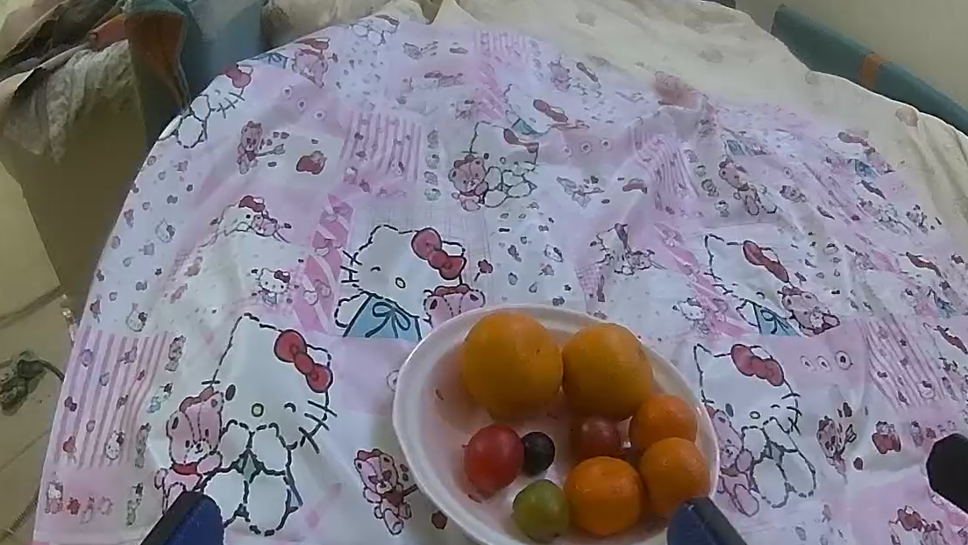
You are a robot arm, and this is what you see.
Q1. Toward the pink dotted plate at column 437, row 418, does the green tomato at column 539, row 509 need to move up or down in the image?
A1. up

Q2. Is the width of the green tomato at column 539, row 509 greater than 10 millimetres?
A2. yes

